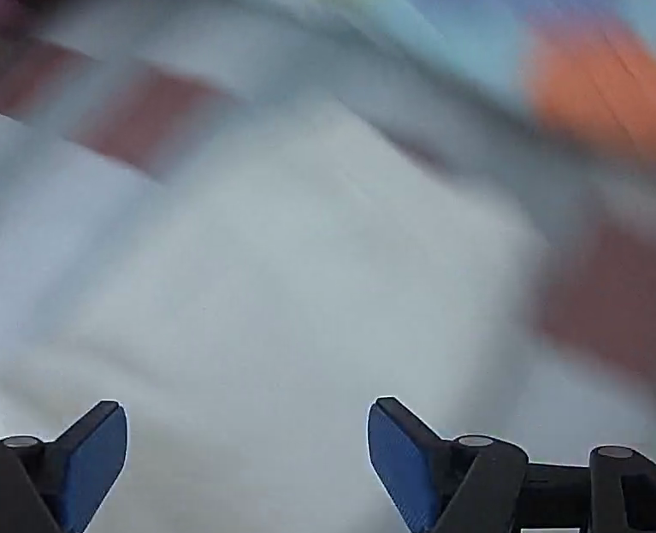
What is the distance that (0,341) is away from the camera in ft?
0.854

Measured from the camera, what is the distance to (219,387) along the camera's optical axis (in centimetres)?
22.7

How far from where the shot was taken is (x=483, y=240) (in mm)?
239

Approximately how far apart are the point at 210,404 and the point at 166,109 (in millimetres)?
166

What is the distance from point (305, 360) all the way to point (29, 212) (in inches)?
6.87

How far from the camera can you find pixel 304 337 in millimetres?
232

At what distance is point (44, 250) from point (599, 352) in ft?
0.803

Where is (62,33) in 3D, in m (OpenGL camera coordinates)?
(-0.182, 0.165, -0.401)

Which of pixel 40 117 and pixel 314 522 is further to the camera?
pixel 40 117

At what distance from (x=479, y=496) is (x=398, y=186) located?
7.47 inches

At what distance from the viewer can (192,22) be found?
0.361 meters

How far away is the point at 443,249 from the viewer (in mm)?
241

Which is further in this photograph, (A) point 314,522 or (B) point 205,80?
(B) point 205,80

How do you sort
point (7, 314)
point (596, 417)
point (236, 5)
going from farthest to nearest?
point (236, 5)
point (7, 314)
point (596, 417)

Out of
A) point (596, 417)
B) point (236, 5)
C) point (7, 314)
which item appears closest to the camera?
point (596, 417)

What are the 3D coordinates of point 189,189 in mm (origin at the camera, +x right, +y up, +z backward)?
(-61, 34, -280)

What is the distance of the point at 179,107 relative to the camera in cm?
31.7

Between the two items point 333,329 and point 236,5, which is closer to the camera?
point 333,329

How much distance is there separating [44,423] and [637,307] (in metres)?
0.226

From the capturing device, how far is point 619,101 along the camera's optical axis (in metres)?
0.229

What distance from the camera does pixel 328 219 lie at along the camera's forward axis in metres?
0.257

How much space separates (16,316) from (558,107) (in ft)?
0.826

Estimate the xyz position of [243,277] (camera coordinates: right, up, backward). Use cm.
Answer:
(-3.3, -0.4, -24.9)
